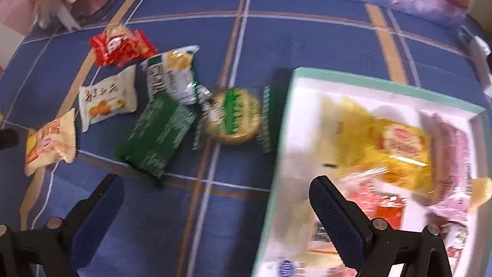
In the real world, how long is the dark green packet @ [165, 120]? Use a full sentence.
Tip to tip, the dark green packet @ [165, 120] measures about 2.8 inches.
